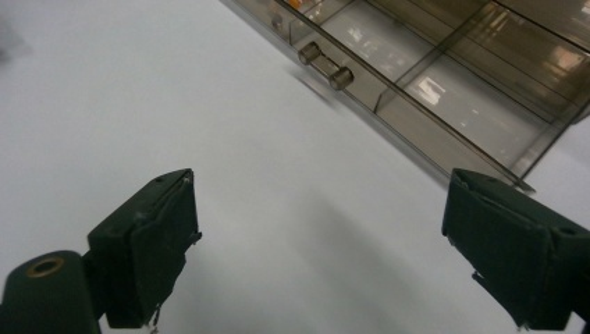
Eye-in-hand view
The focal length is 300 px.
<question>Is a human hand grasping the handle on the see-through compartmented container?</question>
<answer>No, nothing is grasping it.</answer>
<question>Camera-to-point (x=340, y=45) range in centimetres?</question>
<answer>about 15.6 cm</answer>
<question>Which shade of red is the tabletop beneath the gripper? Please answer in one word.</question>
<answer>White</answer>
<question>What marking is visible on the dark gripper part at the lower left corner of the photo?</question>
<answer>A brass-coloured ring</answer>
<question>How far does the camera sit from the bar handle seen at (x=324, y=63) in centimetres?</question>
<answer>about 17.3 cm</answer>
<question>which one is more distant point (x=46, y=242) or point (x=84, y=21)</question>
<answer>point (x=84, y=21)</answer>
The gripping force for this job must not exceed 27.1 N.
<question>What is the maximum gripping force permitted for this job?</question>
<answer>27.1 N</answer>
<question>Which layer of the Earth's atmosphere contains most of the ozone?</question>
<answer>The stratosphere</answer>
